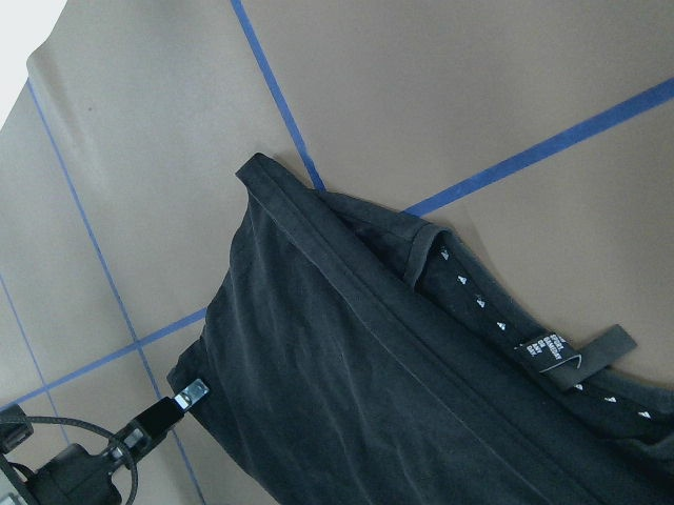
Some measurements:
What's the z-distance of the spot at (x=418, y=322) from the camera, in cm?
34.8 centimetres.
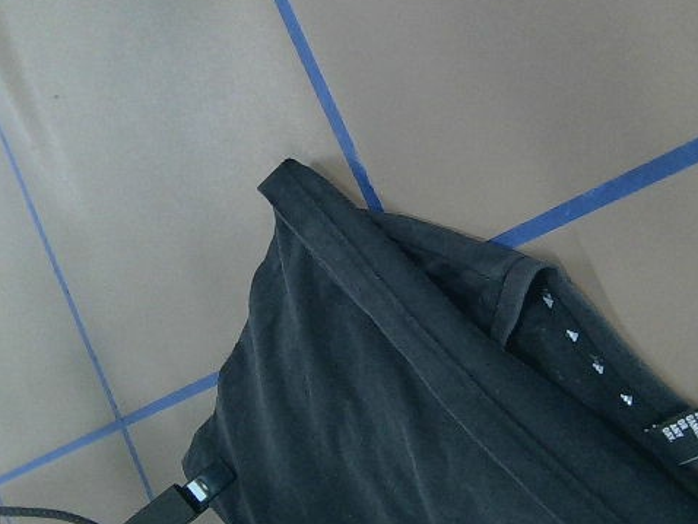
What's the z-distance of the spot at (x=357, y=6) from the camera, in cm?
38.6 centimetres.
